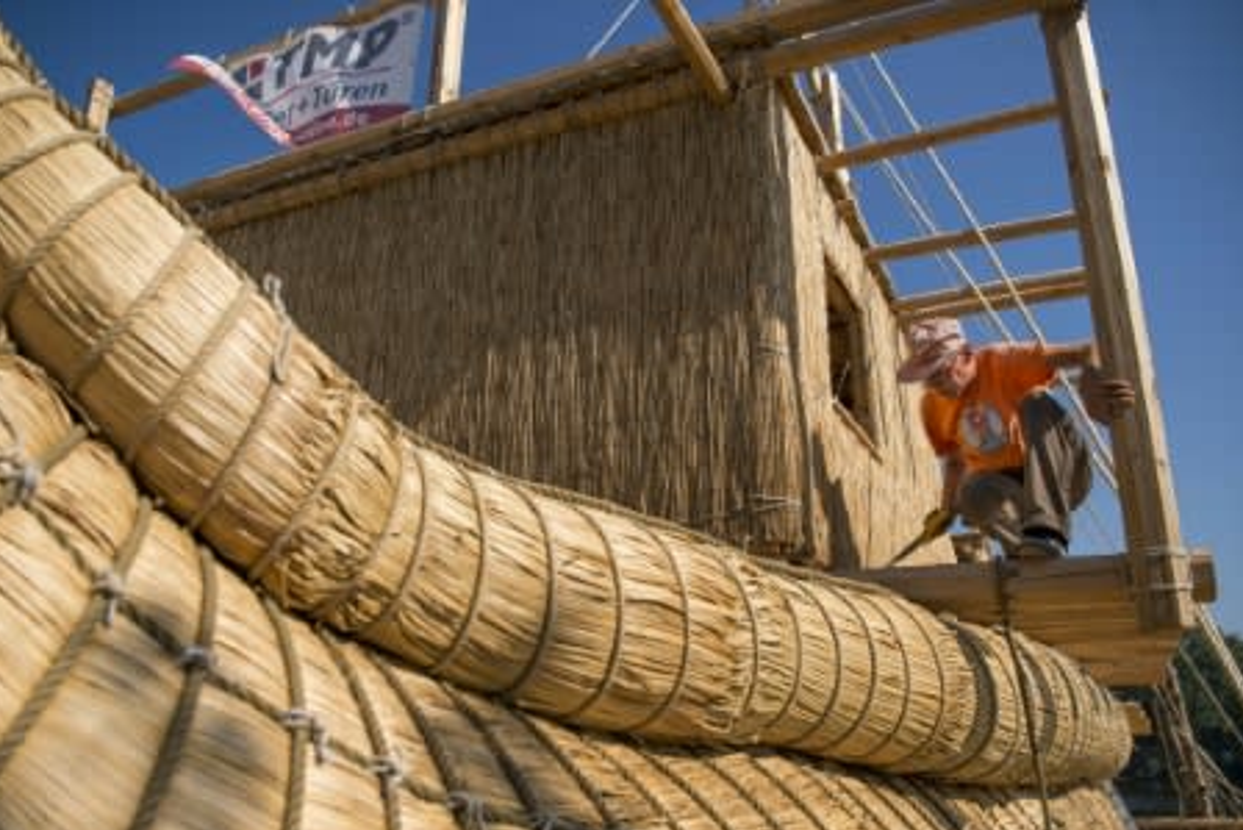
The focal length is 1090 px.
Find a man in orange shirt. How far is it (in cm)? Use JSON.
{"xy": [1008, 431], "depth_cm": 449.5}
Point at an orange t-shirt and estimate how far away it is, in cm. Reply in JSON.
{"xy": [989, 409], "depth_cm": 455.4}
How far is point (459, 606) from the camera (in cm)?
239.7
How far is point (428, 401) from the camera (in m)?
5.545
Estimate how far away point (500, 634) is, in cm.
245.9
